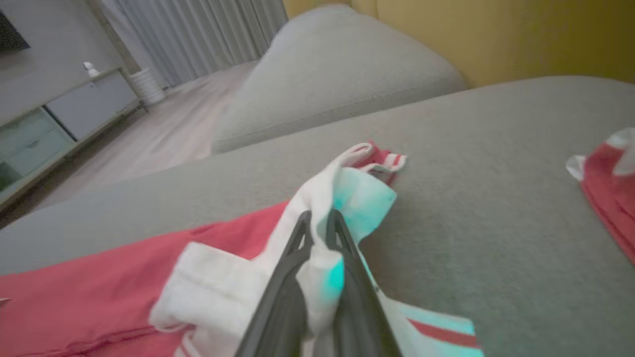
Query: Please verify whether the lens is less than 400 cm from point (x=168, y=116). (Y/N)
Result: Y
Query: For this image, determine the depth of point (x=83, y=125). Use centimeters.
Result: 191
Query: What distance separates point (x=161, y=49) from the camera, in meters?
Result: 3.13
